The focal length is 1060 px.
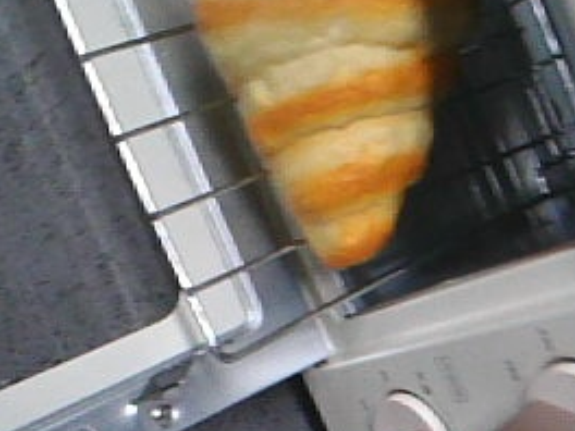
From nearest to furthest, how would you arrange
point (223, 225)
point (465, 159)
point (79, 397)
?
point (79, 397)
point (223, 225)
point (465, 159)

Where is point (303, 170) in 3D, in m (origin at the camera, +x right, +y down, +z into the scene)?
(0.004, -0.012, 0.285)

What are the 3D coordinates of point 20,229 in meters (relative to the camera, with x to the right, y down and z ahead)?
(-0.082, 0.005, 0.345)

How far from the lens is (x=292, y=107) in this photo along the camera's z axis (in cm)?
27.8

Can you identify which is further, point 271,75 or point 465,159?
point 465,159

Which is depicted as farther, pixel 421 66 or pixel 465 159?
pixel 465 159

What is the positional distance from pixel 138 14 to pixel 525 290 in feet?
0.493

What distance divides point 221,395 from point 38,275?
7.0 cm

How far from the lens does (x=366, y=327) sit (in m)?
0.323

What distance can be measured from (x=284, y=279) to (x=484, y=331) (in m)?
0.094

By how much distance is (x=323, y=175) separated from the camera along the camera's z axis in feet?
0.928

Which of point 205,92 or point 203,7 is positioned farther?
point 205,92

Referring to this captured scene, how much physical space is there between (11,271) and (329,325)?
0.325 feet

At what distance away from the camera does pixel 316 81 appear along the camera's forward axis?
0.275 meters

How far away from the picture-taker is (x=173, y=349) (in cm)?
32.0

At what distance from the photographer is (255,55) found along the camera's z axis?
27.7cm

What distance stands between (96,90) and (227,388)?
0.313ft

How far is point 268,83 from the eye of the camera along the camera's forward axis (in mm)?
279

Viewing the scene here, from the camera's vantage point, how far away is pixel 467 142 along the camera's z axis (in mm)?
363

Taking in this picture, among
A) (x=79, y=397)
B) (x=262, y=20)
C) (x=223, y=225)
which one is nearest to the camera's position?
(x=262, y=20)

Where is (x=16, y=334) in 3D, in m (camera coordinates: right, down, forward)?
(-0.082, 0.036, 0.336)

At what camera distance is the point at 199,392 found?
32.0 cm

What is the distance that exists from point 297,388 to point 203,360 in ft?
0.215
